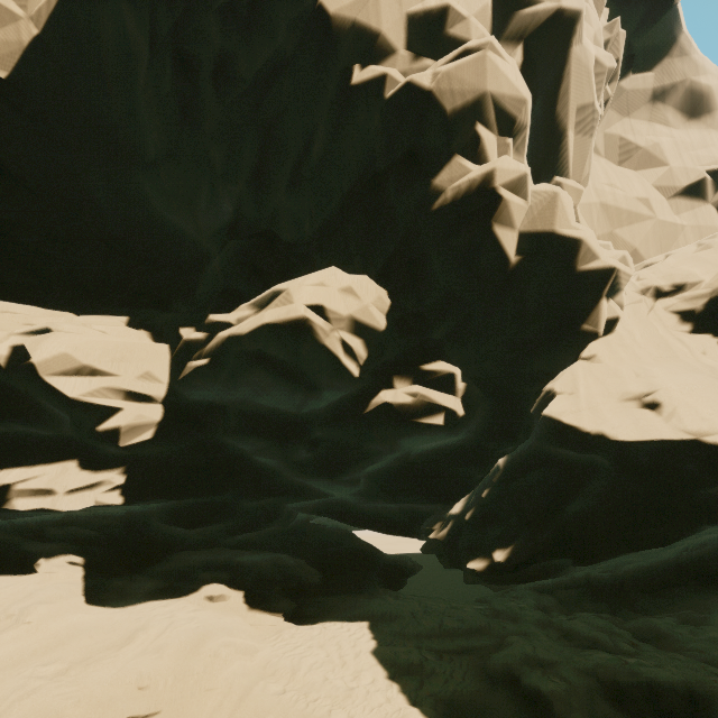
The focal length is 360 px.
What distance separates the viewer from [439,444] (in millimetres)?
14336

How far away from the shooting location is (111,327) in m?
12.1

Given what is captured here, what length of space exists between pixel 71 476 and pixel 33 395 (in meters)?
2.70

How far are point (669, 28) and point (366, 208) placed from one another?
23.4m

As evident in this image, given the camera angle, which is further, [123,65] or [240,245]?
[123,65]

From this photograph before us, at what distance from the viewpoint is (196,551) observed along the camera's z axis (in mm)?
14258

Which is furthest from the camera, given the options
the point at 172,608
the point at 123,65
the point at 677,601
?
the point at 123,65

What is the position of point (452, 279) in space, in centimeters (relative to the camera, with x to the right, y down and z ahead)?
(322, -272, 1235)

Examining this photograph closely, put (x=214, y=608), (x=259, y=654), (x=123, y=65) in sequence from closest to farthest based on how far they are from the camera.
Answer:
(x=259, y=654)
(x=214, y=608)
(x=123, y=65)

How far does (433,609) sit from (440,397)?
815 centimetres

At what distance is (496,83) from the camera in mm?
11688

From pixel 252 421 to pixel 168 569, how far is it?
606 cm

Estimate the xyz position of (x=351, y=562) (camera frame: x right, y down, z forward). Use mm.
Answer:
(-330, 9217, 16250)

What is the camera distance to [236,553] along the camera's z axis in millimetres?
14039

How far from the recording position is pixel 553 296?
39.0 ft

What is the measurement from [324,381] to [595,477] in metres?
7.68

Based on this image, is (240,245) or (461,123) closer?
(461,123)

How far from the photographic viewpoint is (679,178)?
19734 millimetres

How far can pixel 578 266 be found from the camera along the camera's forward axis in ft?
37.6

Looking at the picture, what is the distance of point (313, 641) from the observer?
11.0m

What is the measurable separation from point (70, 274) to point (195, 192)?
6.21 m

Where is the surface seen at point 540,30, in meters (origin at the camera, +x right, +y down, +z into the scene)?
(6.45, -11.69, 12.79)

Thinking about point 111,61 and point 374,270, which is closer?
point 374,270
